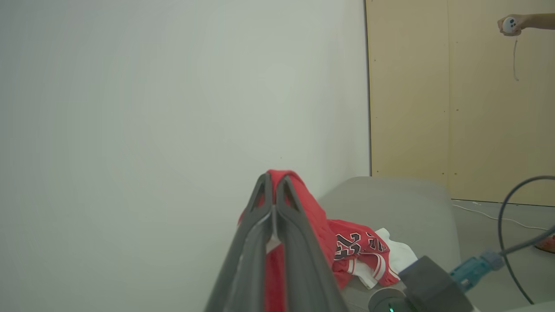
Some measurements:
### Guess how far point <463, 92> is from the lens. I need it in inches. No need to be exact.
It's about 44 inches away.

### I'm trying to tell which is farther from the camera, point <158, 40> or point <205, 33>.
It would be point <205, 33>.

### How far does point <502, 118> lie from the point of view of this shot (inches)? No need to be exact.
Approximately 41 inches.

